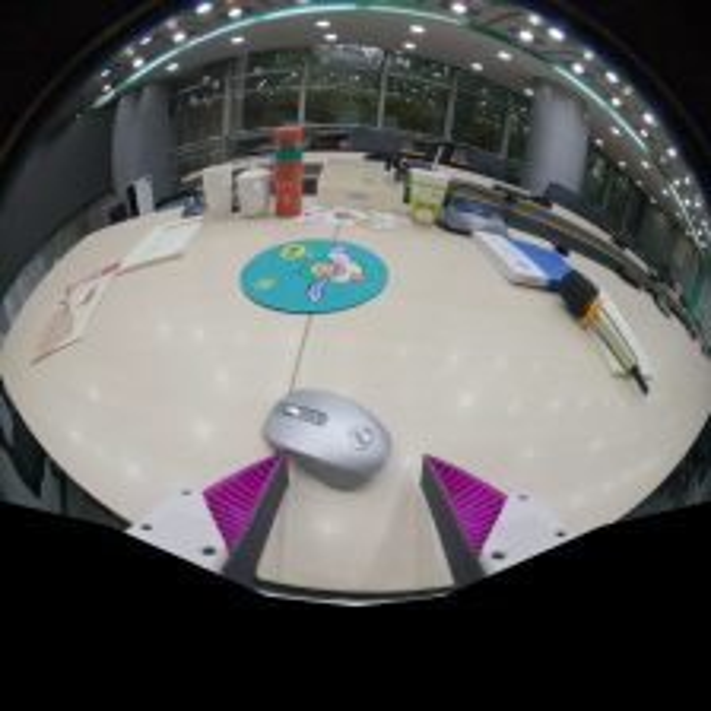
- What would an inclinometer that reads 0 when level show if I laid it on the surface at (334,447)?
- 11°.
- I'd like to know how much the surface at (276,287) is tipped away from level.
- 1°.
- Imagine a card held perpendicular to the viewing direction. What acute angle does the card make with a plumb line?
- 46°.
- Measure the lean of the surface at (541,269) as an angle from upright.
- 89°.
